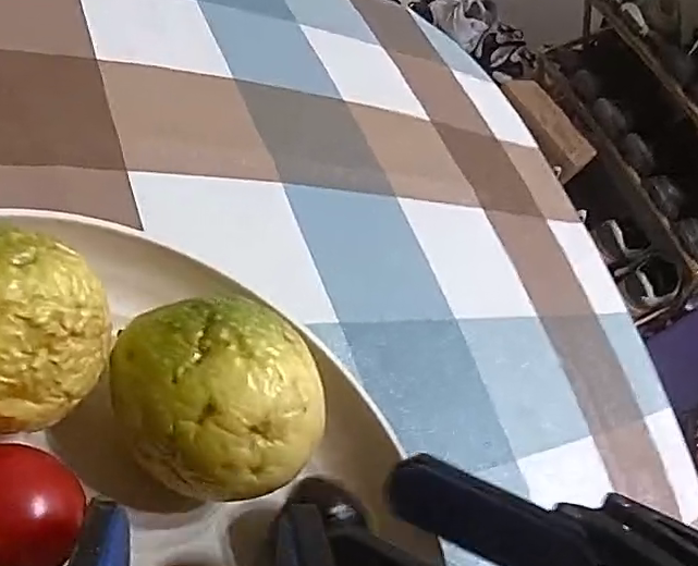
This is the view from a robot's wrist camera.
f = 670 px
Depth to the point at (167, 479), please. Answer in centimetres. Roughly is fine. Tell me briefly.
Approximately 14 centimeters.
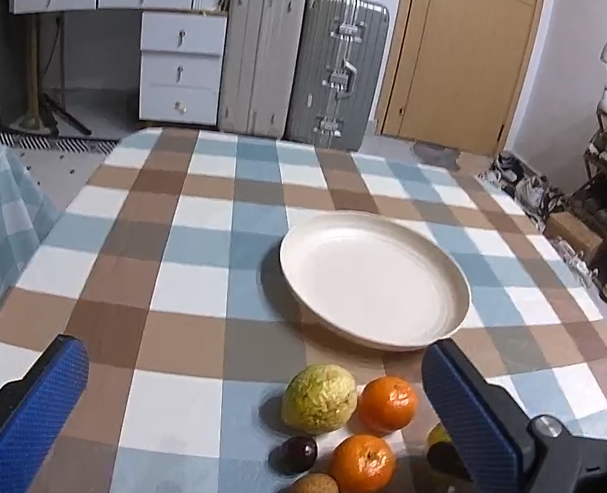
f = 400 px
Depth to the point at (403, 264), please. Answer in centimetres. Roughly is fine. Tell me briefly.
Approximately 44 centimeters.
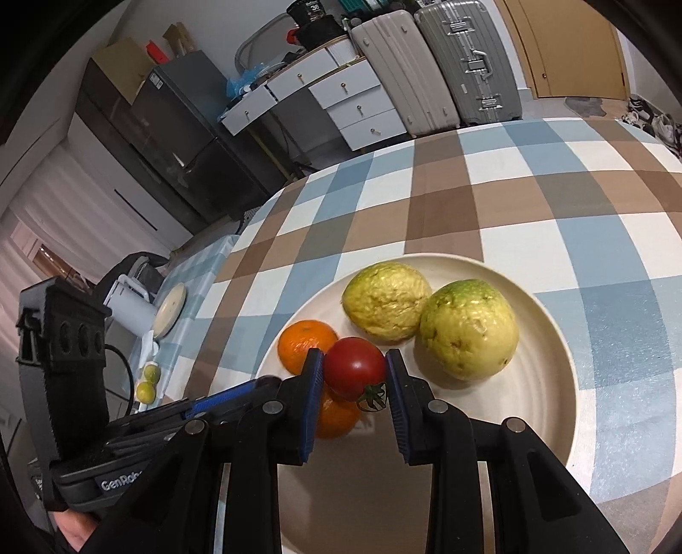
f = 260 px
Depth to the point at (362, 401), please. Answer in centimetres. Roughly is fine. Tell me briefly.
Approximately 11 centimeters.
